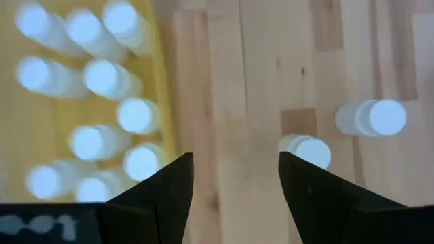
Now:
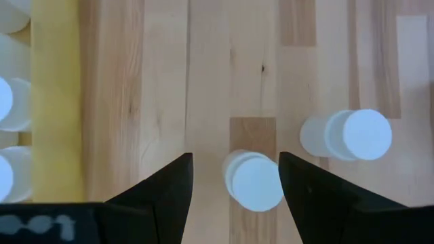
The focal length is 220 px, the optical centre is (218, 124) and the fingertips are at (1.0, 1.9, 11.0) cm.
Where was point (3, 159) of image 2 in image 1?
[149, 151]
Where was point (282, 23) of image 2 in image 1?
[315, 32]
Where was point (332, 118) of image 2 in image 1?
[361, 107]
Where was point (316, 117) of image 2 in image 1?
[347, 105]
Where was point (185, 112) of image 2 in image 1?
[246, 109]
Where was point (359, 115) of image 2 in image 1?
[380, 106]
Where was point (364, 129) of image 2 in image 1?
[384, 115]
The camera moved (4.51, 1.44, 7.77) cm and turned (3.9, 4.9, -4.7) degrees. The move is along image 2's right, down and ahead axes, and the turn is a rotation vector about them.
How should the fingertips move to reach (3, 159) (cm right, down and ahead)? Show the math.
Same point in image 1: (149, 151)
Lens distortion: small
Without the rotation = (149, 151) rotated by (-3.9, -4.9, 4.7) degrees = (124, 161)
Shift in x = 124 - 3 = 121 px
Pixels from centre = 124 - 218 = -94 px
Depth = (focal length × move right - pixels from centre × move ahead) / shift = (220 × 4.51 - (-94) × 7.77) / 121 = (992.2 - (-730.38)) / 121 = 1722.58 / 121 = 14.2 cm
Right of the camera = (x - centre x) × depth / focal length = (3 - 218) × 14.2 / 220 = -13.9 cm
Down from the camera = (y - centre y) × depth / focal length = (159 - 124) × 14.2 / 220 = 2.3 cm
From the fingertips = (right, down, depth) - fingertips = (-13.9, 2.3, 14.2) - (1.0, 1.9, 11.0) = (-14.9, 0.4, 3.2) cm
Is that point where the fingertips would close? no
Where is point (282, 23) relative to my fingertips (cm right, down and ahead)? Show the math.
Same point in image 1: (315, 32)
Lens distortion: small
Without the rotation = (315, 32) rotated by (-3.9, -4.9, 4.7) degrees = (297, 59)
Shift in y = 59 - 23 = 36 px
Pixels from centre = 59 - 124 = -65 px
Depth = (focal length × move down - pixels from centre × move ahead) / shift = (220 × 1.44 - (-65) × 7.77) / 36 = (316.8 - (-505.05)) / 36 = 821.85 / 36 = 22.8 cm
Right of the camera = (x - centre x) × depth / focal length = (282 - 218) × 22.8 / 220 = 6.6 cm
Down from the camera = (y - centre y) × depth / focal length = (23 - 124) × 22.8 / 220 = -10.5 cm
From the fingertips = (right, down, depth) - fingertips = (6.6, -10.5, 22.8) - (1.0, 1.9, 11.0) = (5.6, -12.4, 11.8) cm
Is that point where the fingertips would close? no
